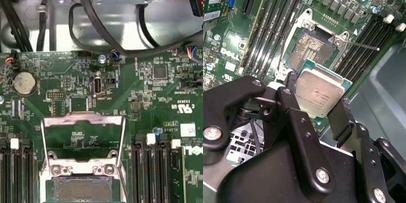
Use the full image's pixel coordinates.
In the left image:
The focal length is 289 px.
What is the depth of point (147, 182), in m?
0.250
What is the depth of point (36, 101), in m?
0.263
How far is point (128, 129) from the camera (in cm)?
25.5
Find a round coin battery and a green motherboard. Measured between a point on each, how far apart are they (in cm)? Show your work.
Round coin battery: pixel (23, 83), depth ≈ 26.0 cm
Green motherboard: pixel (70, 86), depth ≈ 26.2 cm
Offset in the image plane ≈ 4.3 cm
Depth offset = 26.2 - 26.0 = 0.2 cm
Straight-line distance = sqrt(offset in the image plane^2 + depth offset^2) = sqrt(4.3^2 + 0.2^2) = 4.3 cm
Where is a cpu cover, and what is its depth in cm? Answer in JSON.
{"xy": [79, 117], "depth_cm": 25.1}
